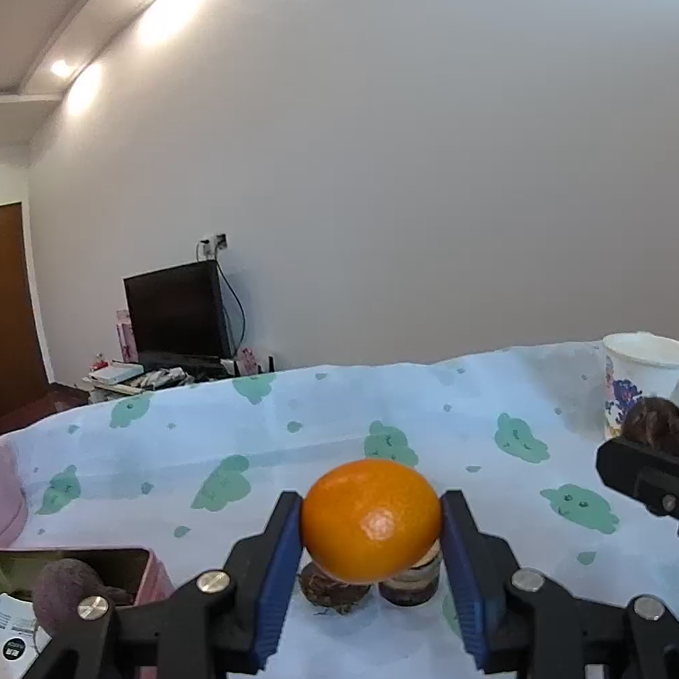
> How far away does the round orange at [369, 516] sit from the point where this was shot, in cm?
around 10.2 cm
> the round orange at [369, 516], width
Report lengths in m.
around 0.038 m
